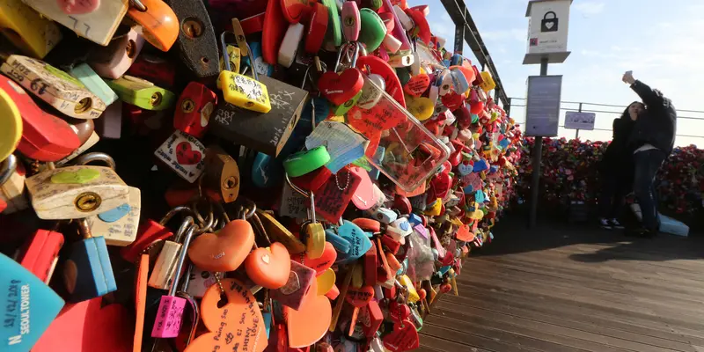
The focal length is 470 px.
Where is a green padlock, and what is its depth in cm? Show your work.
Location: (142, 93)
Edges: (106, 81), (173, 103)
Span in pixels = √((173 - 106)² + (103 - 81)²) = 71 px
True span ≈ 4.9 cm
Depth = focal length × true span / span in pixels = 470 × 4.9 / 71 = 32.4 cm
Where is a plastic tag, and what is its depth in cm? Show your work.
Location: (337, 143)
Edges: (311, 133), (363, 155)
Span in pixels = √((363 - 311)² + (155 - 133)²) = 56 px
True span ≈ 5.1 cm
Depth = focal length × true span / span in pixels = 470 × 5.1 / 56 = 42.8 cm
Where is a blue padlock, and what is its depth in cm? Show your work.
Location: (88, 267)
Edges: (84, 218), (89, 298)
Span in pixels = √((89 - 84)² + (298 - 218)²) = 80 px
True span ≈ 4.6 cm
Depth = focal length × true span / span in pixels = 470 × 4.6 / 80 = 27.0 cm
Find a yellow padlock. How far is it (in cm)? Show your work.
Location: (243, 86)
Edges: (220, 35), (261, 112)
Span in pixels = √((261 - 220)² + (112 - 35)²) = 87 px
True span ≈ 6.4 cm
Depth = focal length × true span / span in pixels = 470 × 6.4 / 87 = 34.6 cm
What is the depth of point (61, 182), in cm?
26.3
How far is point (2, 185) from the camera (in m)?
0.251
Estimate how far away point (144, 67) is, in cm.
34.6
